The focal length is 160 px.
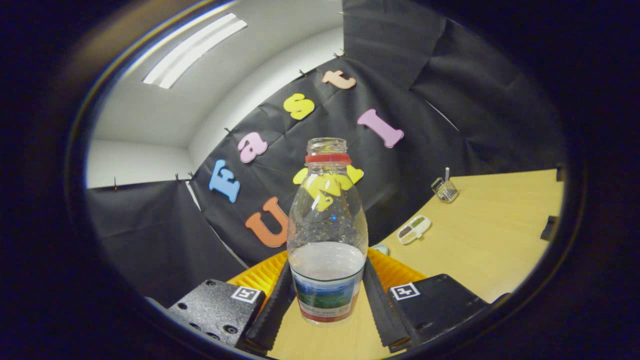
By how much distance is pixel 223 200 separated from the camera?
3.559 ft

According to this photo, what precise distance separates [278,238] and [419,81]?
4.926ft

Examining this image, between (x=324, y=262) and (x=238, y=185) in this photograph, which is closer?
(x=324, y=262)

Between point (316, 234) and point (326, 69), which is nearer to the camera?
point (316, 234)

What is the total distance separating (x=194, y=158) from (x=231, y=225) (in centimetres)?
113.3

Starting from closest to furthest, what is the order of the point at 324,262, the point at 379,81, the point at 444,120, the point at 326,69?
the point at 324,262, the point at 444,120, the point at 379,81, the point at 326,69

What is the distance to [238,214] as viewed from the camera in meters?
1.042

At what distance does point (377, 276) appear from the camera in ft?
0.289

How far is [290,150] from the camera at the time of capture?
102.6 cm

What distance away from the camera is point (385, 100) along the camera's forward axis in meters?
0.919

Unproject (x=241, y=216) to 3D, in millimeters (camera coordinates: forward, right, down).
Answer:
(1034, -588, 246)

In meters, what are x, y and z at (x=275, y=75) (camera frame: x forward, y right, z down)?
(1.229, -0.493, -1.287)

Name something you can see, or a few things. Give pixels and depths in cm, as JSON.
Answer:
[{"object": "bottle", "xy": [327, 235], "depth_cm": 9.6}]

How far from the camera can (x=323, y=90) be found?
1.030m

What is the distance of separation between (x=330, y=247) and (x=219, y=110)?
202.5cm

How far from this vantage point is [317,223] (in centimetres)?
9.7

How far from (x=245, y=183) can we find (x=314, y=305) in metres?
1.120

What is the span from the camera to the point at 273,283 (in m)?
0.085
